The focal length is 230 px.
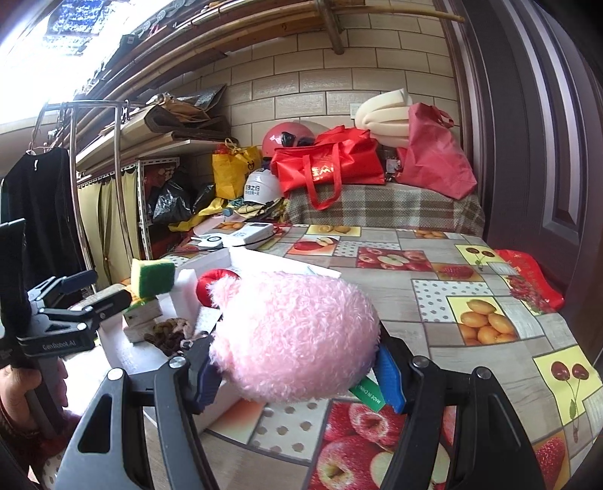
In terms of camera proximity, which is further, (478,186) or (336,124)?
(336,124)

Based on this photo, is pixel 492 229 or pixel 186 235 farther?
pixel 186 235

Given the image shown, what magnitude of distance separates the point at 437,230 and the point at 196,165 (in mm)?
1309

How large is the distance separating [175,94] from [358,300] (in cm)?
180.0

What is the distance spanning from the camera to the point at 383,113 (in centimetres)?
70.3

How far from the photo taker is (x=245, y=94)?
1.065 meters

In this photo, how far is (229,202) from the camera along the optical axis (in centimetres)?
107.7

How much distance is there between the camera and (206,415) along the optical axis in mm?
148

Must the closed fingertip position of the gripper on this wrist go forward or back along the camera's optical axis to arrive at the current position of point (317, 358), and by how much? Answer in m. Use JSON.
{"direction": "back", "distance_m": 0.052}

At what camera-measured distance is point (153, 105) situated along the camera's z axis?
653 millimetres

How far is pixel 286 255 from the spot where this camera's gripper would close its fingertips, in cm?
39.6

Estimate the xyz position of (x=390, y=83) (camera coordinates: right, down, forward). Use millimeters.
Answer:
(452, -847, 848)

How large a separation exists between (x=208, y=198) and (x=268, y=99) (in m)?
0.632

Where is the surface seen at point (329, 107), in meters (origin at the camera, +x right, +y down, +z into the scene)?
(0.155, -0.738, 0.986)

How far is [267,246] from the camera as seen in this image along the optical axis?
1.933 feet

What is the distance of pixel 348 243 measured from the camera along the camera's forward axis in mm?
576

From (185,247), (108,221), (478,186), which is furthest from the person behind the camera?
(108,221)

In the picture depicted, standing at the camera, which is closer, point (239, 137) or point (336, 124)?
point (336, 124)

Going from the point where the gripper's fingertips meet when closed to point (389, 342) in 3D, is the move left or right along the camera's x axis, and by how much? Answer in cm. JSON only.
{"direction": "right", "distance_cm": 3.8}

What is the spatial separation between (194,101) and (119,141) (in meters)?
0.416

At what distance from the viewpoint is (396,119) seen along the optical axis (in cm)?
69.4

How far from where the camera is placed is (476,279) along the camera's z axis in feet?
1.163

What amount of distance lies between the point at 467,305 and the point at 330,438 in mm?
293

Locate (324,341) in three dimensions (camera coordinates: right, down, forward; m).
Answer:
(0.009, 0.031, 0.080)

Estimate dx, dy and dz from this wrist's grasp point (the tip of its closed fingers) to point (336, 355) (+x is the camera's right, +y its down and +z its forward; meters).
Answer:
(0.013, 0.000, -0.050)

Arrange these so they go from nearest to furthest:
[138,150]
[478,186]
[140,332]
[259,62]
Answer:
[140,332] → [478,186] → [138,150] → [259,62]

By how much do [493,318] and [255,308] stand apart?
35.7 centimetres
